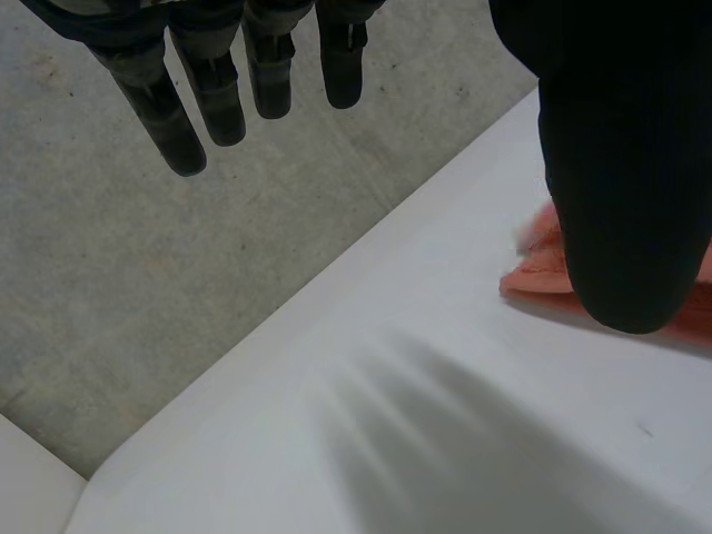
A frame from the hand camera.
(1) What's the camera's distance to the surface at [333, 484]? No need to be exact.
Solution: 25 cm
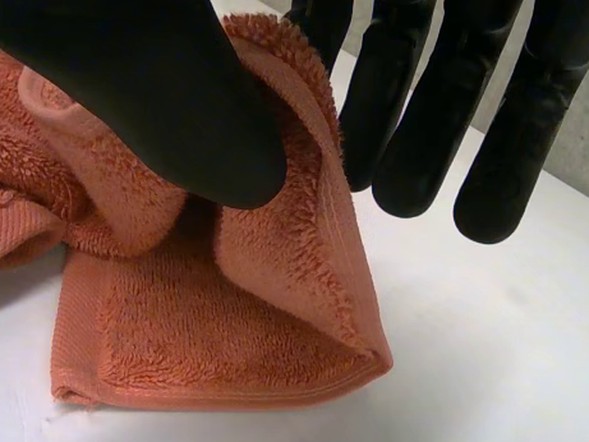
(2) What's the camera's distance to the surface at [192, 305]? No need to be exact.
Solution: 20 cm
